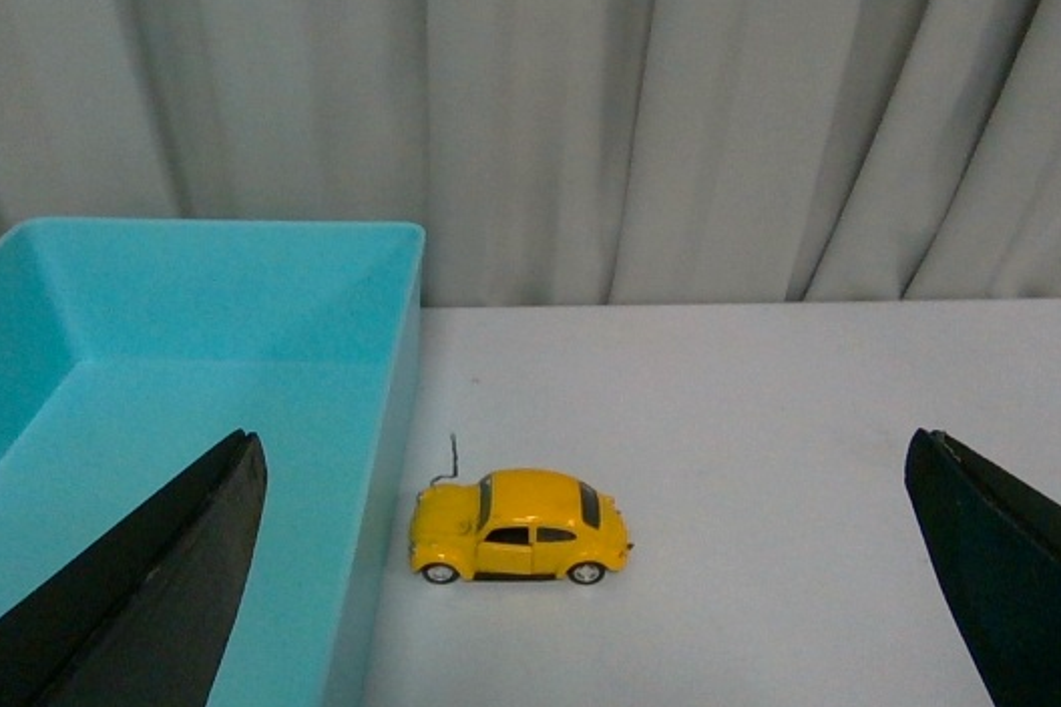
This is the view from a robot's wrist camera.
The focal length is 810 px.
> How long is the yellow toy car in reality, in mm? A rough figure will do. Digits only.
102
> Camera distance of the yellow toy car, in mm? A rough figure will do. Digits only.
364
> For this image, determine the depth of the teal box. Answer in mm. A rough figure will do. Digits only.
510
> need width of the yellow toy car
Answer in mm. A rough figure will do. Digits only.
48
